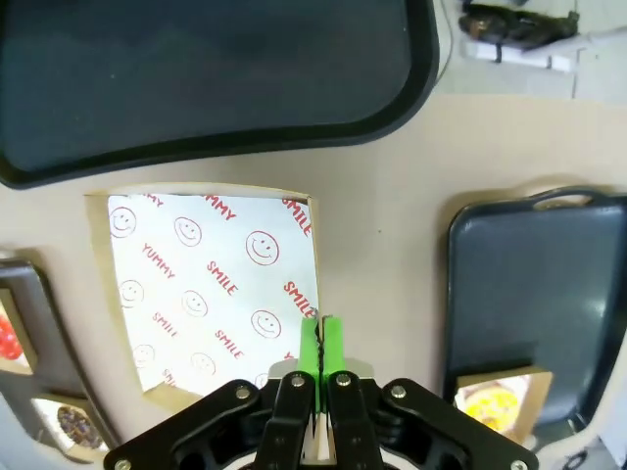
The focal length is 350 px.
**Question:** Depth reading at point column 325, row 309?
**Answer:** Roughly 37.4 centimeters.

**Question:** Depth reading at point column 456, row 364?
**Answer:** Roughly 38.4 centimeters.

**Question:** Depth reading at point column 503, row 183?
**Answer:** Roughly 32.5 centimeters.

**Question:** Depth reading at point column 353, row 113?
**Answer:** Roughly 31.1 centimeters.

